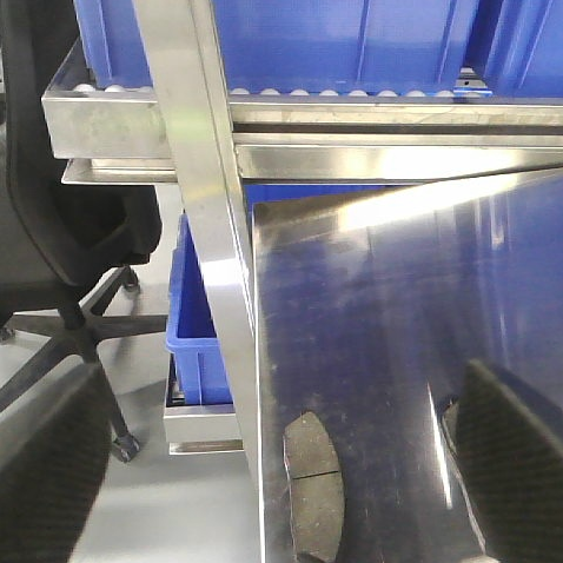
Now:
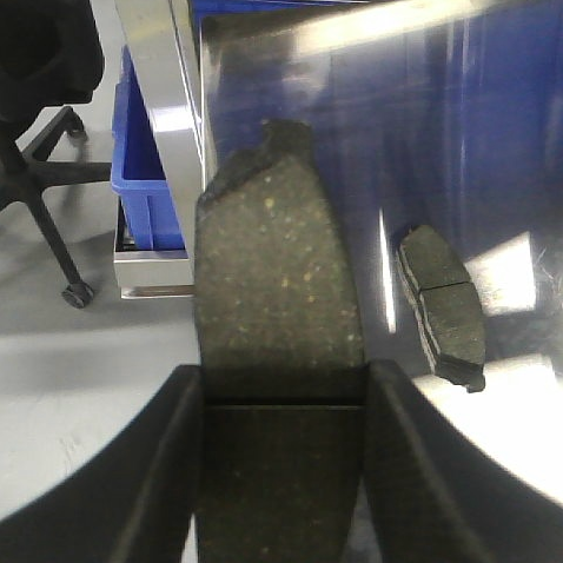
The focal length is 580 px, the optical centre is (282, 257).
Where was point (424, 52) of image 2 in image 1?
[454, 230]
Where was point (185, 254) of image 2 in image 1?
[232, 409]
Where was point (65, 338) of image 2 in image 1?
[109, 494]
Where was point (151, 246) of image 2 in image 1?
[199, 401]
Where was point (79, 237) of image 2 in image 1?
[128, 388]
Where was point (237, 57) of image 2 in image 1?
[285, 238]
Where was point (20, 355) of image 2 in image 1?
hidden
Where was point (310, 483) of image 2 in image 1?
out of view
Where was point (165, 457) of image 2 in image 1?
on the gripper
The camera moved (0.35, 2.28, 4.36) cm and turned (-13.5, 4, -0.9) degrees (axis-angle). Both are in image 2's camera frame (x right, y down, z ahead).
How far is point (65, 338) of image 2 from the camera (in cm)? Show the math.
Same point in image 1: (109, 494)
Lens distortion: small
Without the rotation = (109, 494) rotated by (13.5, -4, 0.9) degrees = (74, 347)
Shift in x = 74 - 65 = 9 px, too small to triangulate
Estimated depth ≈ 124.1 cm
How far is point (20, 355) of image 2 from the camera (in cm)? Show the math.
Same point in image 1: hidden, so can't triangulate
Estimated depth ≈ 121.9 cm
